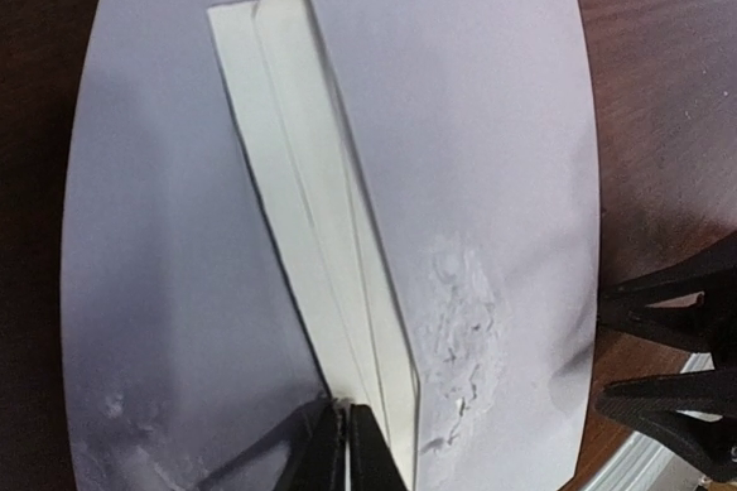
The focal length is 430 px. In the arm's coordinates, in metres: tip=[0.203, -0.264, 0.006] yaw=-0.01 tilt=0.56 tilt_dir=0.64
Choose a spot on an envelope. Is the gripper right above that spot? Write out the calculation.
Envelope: pixel (449, 28)
Going straight down, the gripper lands at: (349, 422)
Error right in the image: about 0.026 m
Error up in the image: about 0.094 m
Image right, in the arm's axes = (cos(yaw), sin(yaw)) = (cos(-0.01), sin(-0.01)) = (1.000, -0.010)
Image up, in the arm's axes = (-sin(yaw), cos(yaw)) = (0.010, 1.000)
Move = error right * image right + error up * image up = 0.026 * (1.000, -0.010) + 0.094 * (0.010, 1.000) = (0.027, 0.094) m
Goal = tip + move = (0.203, -0.264) + (0.027, 0.094) = (0.230, -0.170) m
Distance to move = sqrt(0.027^2 + 0.094^2) = 0.098 m
Lined up (within 0.02 m)? 0.098 >= 0.02, so no
